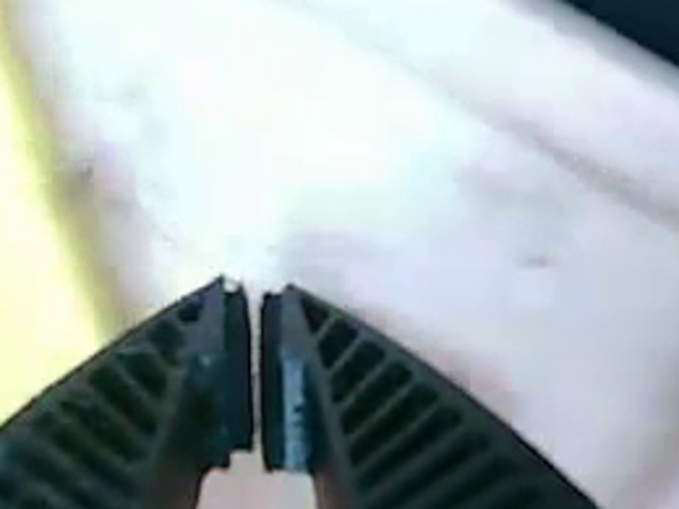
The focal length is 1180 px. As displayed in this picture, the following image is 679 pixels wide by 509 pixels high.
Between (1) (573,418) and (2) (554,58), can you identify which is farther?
(1) (573,418)

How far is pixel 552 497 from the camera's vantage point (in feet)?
0.325

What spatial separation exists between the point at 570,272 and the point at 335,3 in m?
0.038

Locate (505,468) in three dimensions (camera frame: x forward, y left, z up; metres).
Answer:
(0.102, -0.014, -0.018)

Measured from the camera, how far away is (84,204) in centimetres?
12.4

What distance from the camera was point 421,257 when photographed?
0.413 ft

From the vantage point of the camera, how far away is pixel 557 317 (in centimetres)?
12.9

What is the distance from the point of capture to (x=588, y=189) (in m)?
0.121

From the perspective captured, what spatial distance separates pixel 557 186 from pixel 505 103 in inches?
0.43

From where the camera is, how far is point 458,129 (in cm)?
11.9

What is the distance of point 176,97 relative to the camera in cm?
11.9

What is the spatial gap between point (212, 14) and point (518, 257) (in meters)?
0.041

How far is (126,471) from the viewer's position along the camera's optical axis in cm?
10.1

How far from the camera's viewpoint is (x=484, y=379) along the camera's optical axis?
0.133m

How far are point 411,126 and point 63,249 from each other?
39mm

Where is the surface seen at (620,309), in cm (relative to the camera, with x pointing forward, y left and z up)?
(12.8, -3.0, -0.6)

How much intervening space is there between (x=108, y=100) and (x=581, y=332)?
0.184 feet

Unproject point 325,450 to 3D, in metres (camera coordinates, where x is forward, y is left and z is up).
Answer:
(0.107, 0.001, -0.017)
